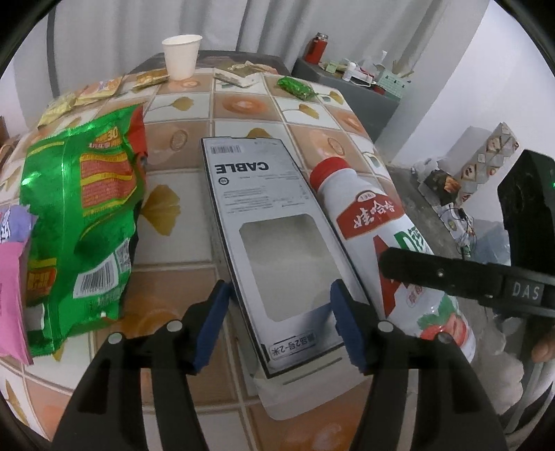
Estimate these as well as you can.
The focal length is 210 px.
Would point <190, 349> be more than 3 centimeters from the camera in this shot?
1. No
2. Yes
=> 2.
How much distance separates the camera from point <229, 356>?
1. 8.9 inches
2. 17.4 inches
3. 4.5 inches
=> 3.
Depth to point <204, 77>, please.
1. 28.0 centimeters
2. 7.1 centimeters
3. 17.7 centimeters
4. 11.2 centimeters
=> 1.
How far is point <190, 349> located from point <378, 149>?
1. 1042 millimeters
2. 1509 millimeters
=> 2.
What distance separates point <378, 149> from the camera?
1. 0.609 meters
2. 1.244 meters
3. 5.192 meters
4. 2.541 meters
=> 2.
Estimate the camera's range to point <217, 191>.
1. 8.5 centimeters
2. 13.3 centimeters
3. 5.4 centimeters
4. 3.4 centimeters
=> 2.
